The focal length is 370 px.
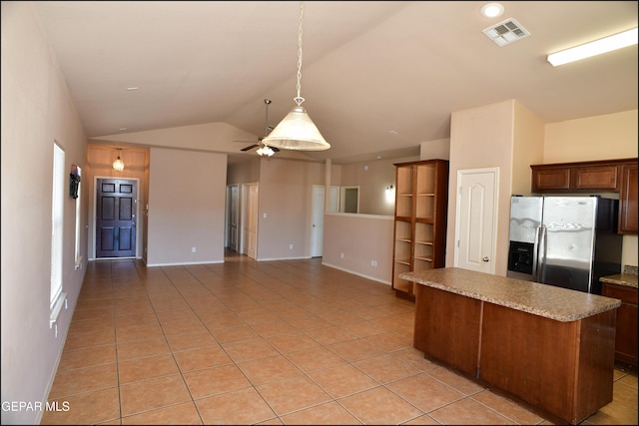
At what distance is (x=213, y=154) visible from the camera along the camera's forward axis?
827 cm

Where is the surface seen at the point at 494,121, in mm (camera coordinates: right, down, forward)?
(2150, -1127, 4484)

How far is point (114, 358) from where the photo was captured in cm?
338

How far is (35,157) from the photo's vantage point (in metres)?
2.27

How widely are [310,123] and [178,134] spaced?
578 cm

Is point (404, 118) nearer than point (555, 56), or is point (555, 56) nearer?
point (555, 56)

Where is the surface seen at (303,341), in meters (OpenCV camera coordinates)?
(-0.18, 1.38, 3.91)

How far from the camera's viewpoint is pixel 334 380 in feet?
10.1

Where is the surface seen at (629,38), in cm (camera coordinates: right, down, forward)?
(244, -138, 288)

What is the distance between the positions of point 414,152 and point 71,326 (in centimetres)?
612

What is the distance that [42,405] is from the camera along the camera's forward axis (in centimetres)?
250

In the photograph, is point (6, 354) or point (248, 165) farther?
point (248, 165)

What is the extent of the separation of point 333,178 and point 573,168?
6.46m

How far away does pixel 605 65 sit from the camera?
336cm

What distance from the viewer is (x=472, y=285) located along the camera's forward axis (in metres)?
3.21

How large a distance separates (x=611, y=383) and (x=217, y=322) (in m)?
3.83

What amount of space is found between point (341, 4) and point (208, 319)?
374 cm

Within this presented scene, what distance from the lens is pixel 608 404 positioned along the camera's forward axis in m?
2.81

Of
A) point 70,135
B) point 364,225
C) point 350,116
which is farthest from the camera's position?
point 364,225

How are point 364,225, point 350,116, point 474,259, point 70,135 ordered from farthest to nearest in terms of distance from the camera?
point 364,225 > point 350,116 > point 474,259 > point 70,135

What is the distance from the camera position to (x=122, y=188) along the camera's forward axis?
881 centimetres

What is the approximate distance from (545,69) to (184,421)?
4367 millimetres

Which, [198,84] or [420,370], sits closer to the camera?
[420,370]
